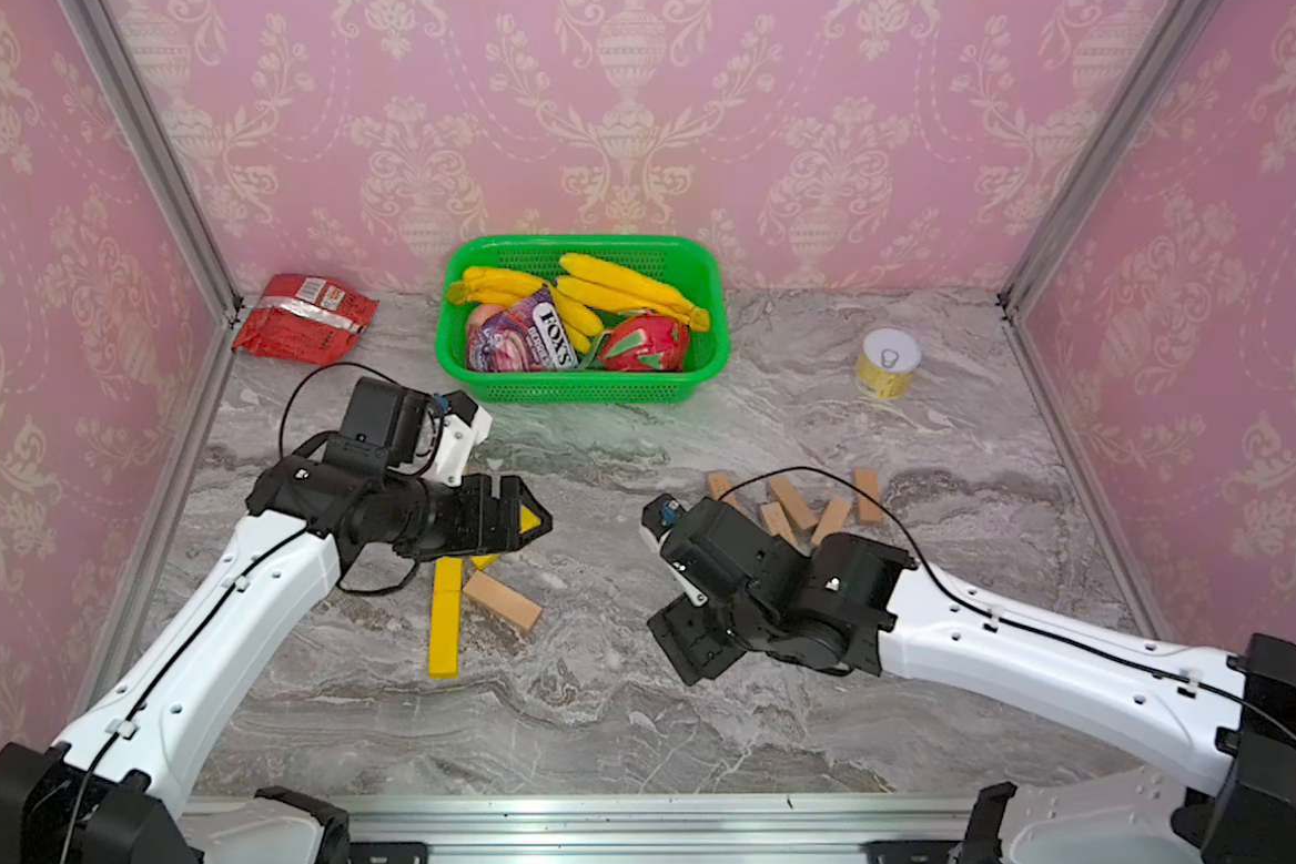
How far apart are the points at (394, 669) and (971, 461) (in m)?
0.75
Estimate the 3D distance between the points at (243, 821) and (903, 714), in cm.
63.5
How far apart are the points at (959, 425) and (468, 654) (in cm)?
69.2
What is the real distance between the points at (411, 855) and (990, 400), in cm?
89.6
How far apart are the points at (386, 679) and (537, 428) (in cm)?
36.1
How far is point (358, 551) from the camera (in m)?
0.59
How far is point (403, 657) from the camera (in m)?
0.90
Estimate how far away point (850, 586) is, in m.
0.54
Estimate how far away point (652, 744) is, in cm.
83.7
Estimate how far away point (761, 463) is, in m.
1.05
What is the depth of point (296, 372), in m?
1.15
